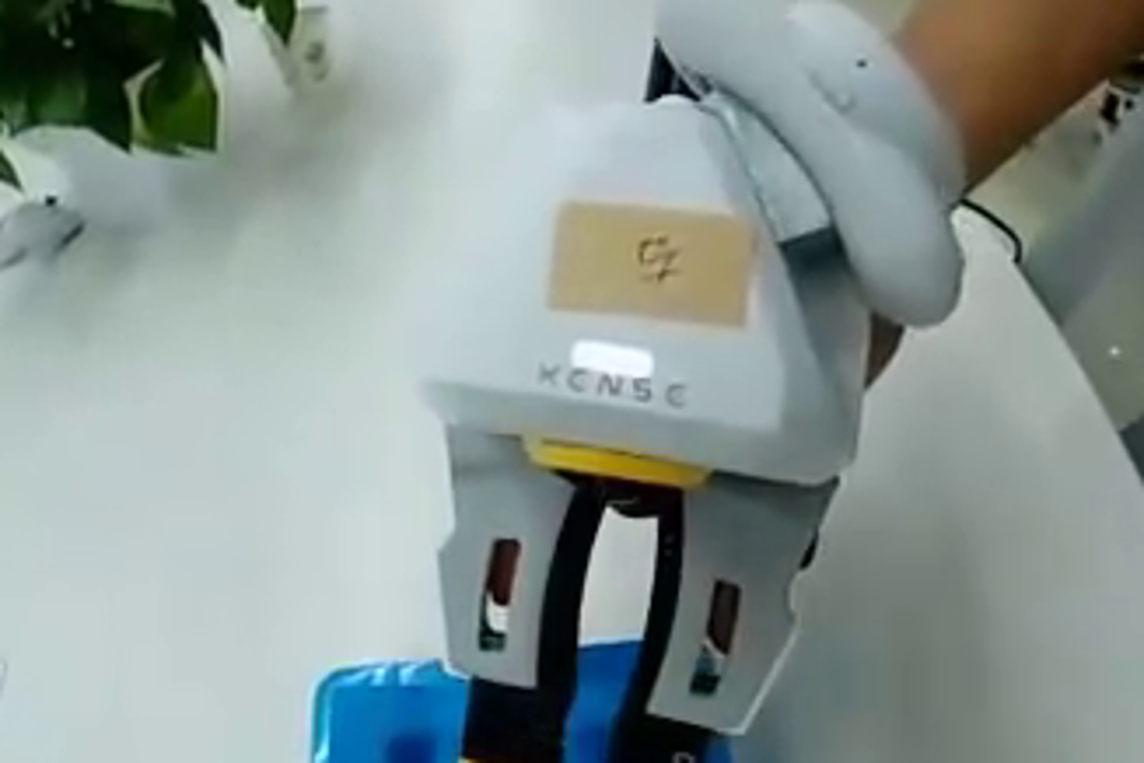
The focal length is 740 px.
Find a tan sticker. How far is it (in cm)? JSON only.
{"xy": [631, 260], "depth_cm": 9.1}
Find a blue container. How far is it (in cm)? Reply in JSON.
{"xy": [390, 719], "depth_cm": 23.7}
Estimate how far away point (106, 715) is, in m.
0.267
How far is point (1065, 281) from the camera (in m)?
0.363
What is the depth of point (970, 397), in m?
0.324
